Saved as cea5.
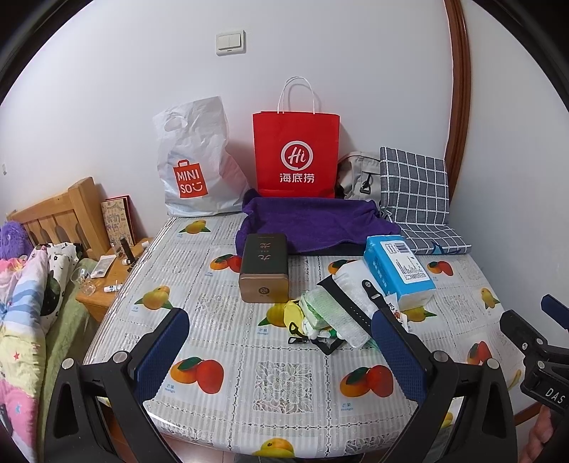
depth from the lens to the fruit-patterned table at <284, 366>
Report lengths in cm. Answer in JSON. {"estimate_cm": 28.1}
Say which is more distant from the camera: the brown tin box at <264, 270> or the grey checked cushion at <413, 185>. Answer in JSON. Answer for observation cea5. {"estimate": "grey checked cushion"}
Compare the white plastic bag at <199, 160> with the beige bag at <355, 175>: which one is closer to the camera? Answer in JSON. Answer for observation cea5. {"estimate": "white plastic bag"}
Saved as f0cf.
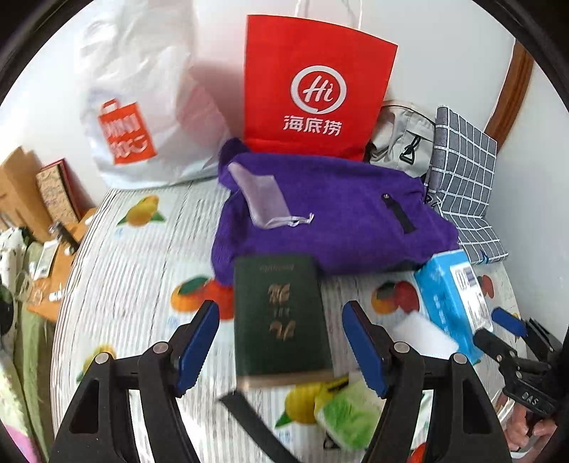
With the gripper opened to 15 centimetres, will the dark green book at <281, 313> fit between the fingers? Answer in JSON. {"estimate": true}
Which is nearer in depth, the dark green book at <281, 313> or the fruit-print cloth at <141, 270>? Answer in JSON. {"estimate": "dark green book"}
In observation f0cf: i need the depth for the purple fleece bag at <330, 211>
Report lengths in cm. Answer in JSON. {"estimate_cm": 33.1}
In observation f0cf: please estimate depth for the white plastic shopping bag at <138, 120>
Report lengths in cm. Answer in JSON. {"estimate_cm": 19.4}
